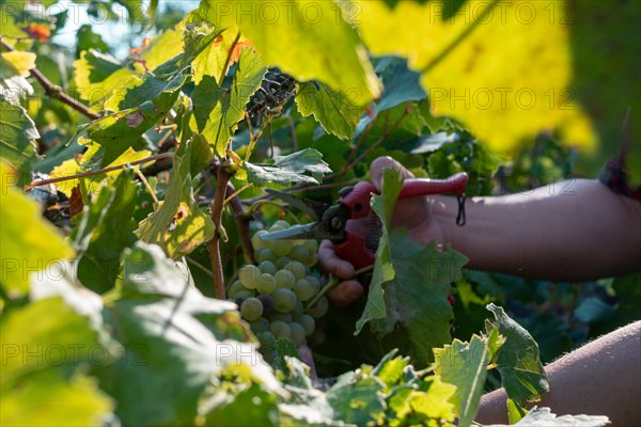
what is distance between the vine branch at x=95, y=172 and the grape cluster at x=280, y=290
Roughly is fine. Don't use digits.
Two hundred ten millimetres.
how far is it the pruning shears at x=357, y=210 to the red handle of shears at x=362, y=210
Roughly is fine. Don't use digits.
Six millimetres.
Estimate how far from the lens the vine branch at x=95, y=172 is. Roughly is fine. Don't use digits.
Nine hundred ninety-five millimetres.
